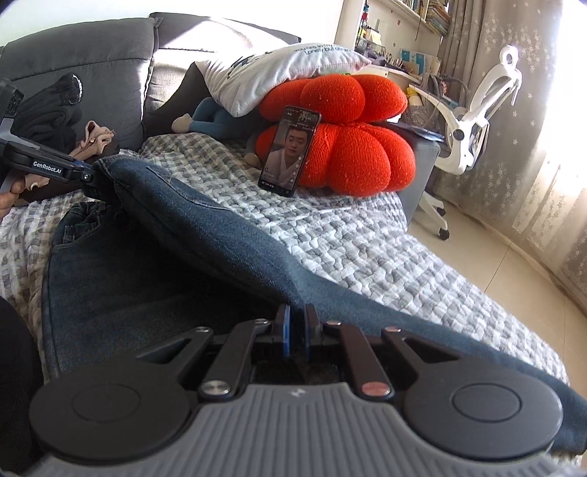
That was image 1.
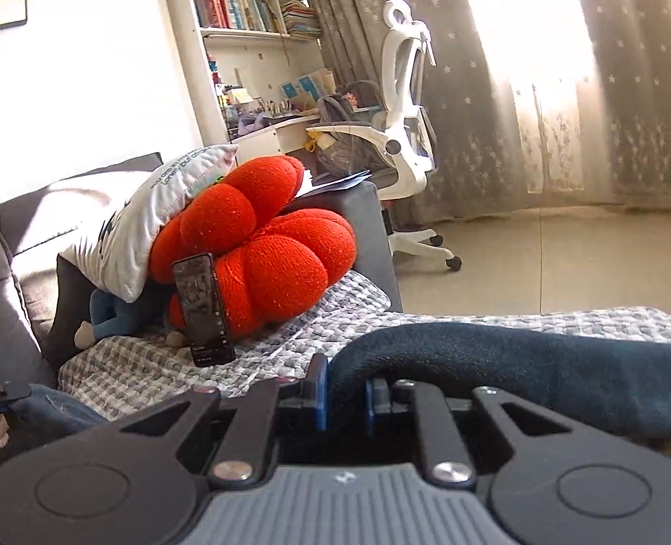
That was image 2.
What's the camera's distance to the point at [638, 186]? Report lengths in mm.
1397 mm

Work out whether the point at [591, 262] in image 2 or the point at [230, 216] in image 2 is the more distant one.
the point at [591, 262] in image 2

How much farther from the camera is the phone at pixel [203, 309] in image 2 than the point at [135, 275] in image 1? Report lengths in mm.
289 mm

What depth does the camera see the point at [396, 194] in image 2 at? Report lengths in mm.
1281 mm

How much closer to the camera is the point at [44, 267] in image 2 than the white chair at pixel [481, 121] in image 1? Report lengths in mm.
279 mm

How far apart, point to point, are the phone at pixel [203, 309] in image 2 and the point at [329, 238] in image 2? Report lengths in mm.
228 mm

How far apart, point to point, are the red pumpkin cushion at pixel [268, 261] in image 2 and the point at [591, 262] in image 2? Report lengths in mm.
1271 mm

